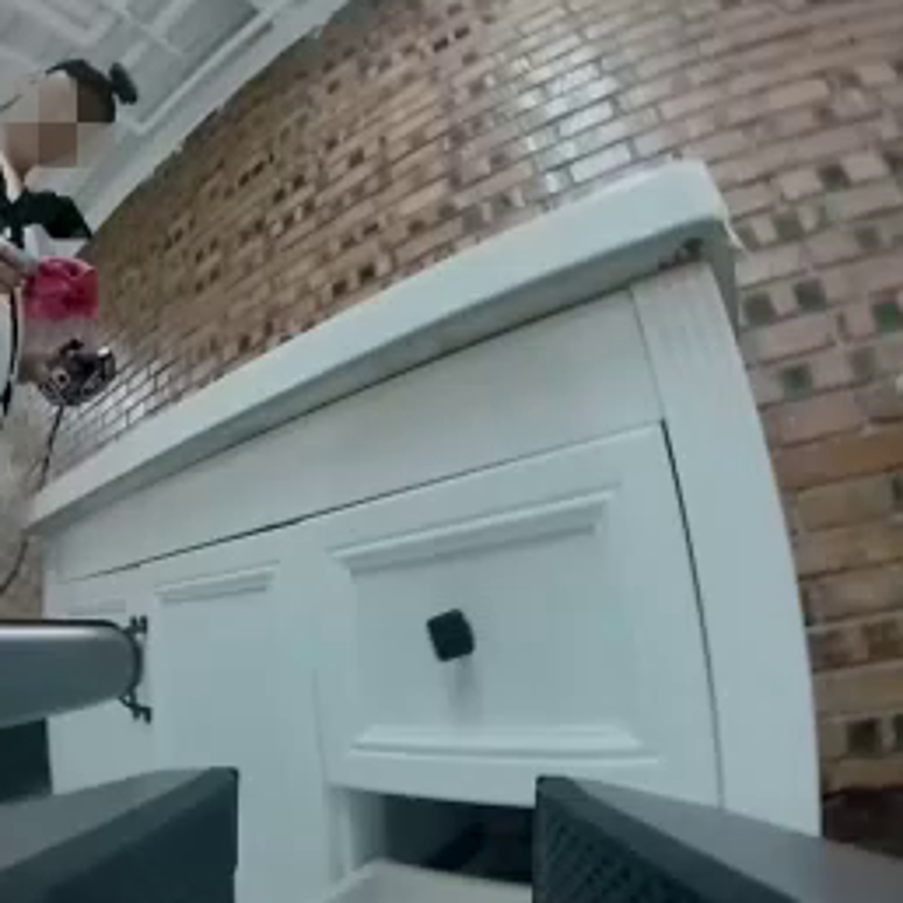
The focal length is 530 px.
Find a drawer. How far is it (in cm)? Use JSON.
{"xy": [505, 624], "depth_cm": 33.3}
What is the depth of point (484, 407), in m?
0.356
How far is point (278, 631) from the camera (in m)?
0.457
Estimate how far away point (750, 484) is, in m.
0.252
